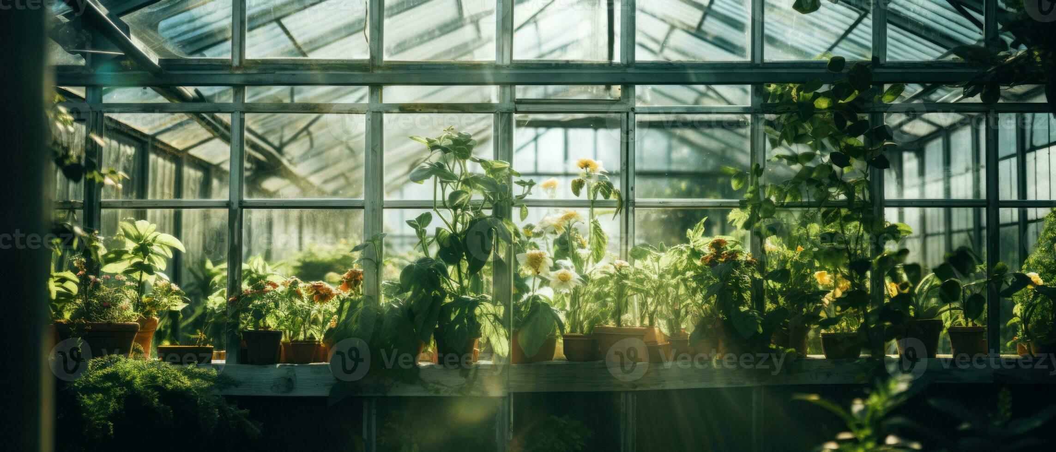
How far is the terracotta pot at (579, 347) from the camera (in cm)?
387.3
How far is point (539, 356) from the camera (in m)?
3.85
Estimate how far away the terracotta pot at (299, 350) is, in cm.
391.2
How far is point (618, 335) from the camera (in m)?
3.79
